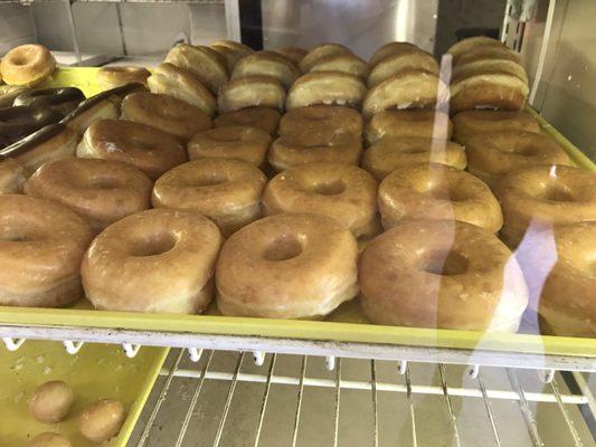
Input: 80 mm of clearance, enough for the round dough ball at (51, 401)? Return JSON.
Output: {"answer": true}
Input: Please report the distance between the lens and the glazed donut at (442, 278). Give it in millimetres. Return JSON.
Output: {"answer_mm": 481}
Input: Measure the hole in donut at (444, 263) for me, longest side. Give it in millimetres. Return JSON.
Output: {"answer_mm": 29}
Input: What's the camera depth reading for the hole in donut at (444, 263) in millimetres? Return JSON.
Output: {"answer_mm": 510}
